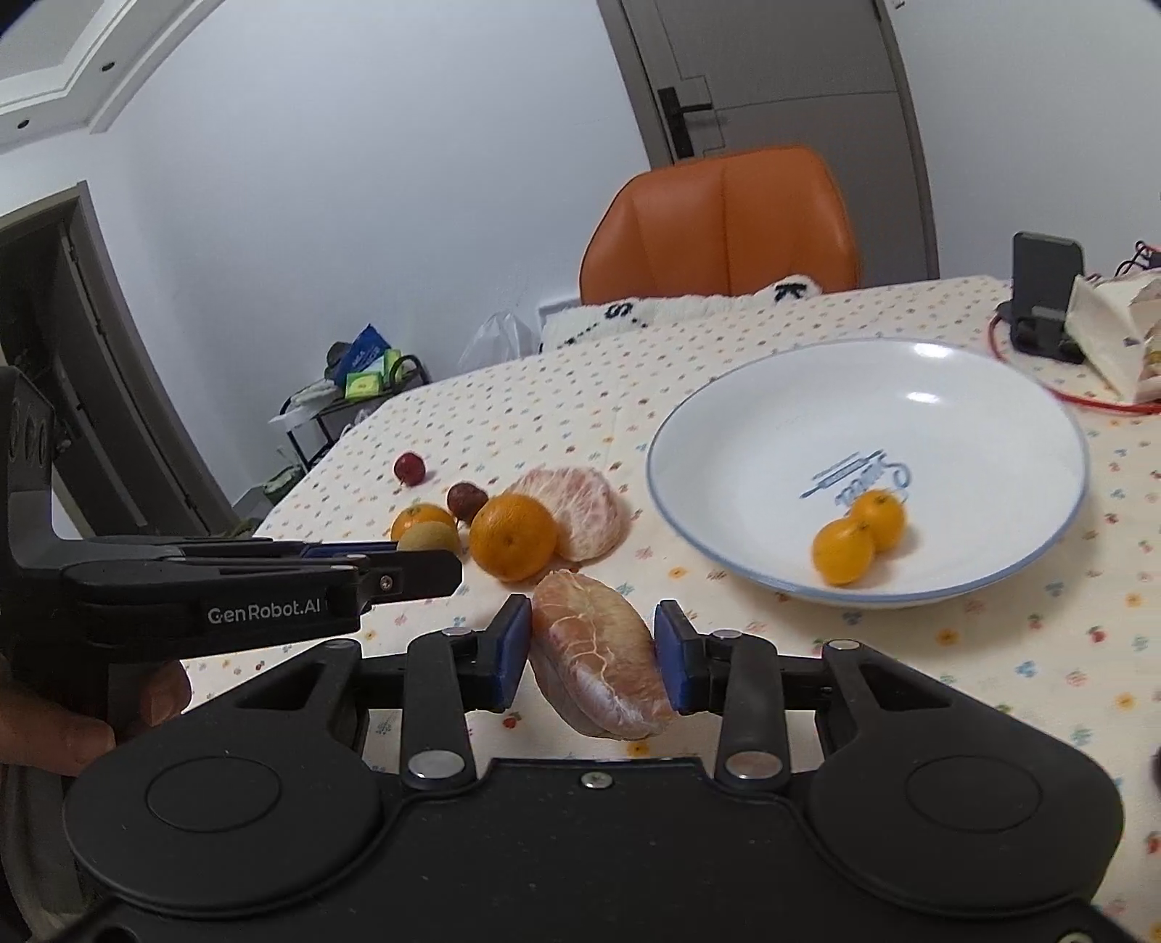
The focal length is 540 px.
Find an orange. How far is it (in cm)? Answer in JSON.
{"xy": [514, 528], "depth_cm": 25.0}
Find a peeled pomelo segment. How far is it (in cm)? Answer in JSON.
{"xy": [582, 502], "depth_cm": 27.7}
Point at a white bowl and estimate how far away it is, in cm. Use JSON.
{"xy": [771, 450], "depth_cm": 28.4}
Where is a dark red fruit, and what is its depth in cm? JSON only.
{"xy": [408, 466], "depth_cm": 39.0}
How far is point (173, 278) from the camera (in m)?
1.851
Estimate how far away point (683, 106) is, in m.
1.347
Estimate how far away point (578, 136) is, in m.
1.456
